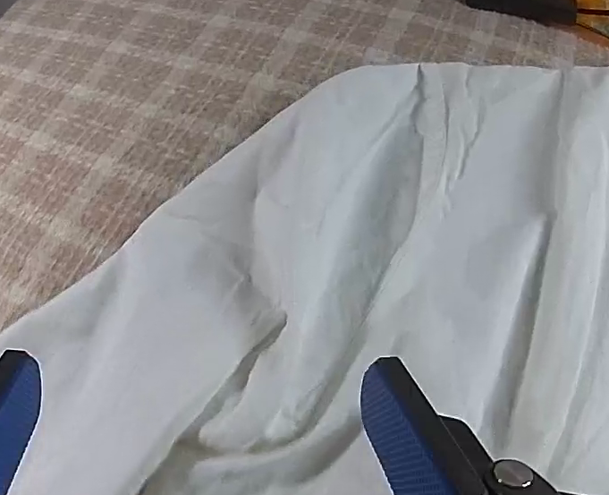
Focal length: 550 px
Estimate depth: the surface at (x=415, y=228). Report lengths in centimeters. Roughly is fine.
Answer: 23 cm
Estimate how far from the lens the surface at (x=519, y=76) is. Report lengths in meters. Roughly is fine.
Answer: 0.26 m
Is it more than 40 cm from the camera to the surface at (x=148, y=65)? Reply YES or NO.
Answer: NO
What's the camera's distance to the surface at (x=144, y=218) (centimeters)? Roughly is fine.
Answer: 24 cm
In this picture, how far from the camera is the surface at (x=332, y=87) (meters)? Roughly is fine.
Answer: 0.25 m
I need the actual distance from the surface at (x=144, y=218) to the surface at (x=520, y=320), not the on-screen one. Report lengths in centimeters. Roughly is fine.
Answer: 17 cm
